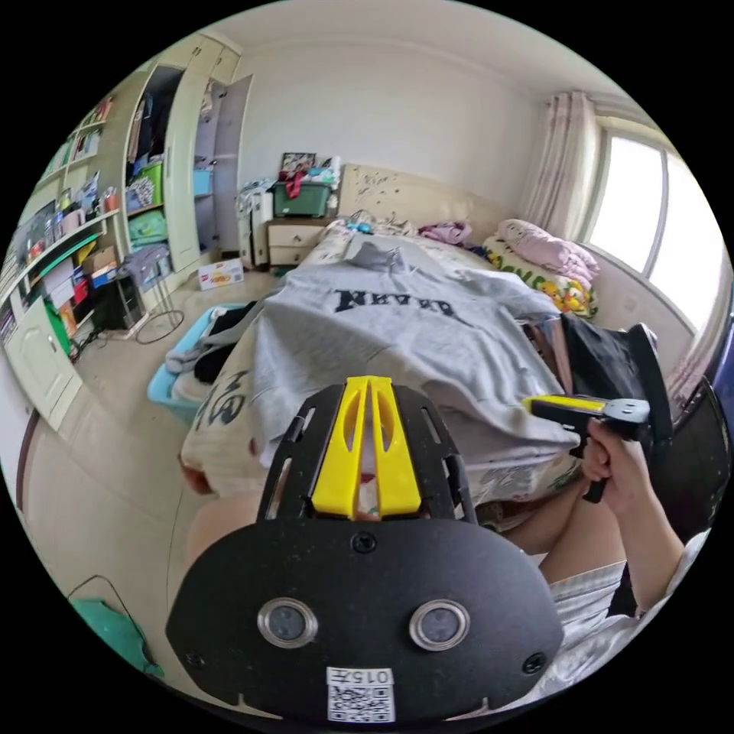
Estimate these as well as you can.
Depth reading at pixel 223,222 in metres? Round it. Just the number.
2.1
Depth of pixel 362,199 from the viewer in metres? Round it. Just the number.
2.1
Depth to pixel 196,290, please. (in metres) Round it. Just the number.
1.8
Which one is closer to the lens, pixel 504,289 or pixel 541,282, in this image?
pixel 504,289
What's the depth of pixel 200,420 in this frame in metres? Round it. Just the number.
0.3
please estimate depth for pixel 537,286
(in metres) Round it. Just the number.
1.3
Measure how far pixel 504,289 and pixel 362,199 are from each other. (in metres) Round it. Just the number.
2.3
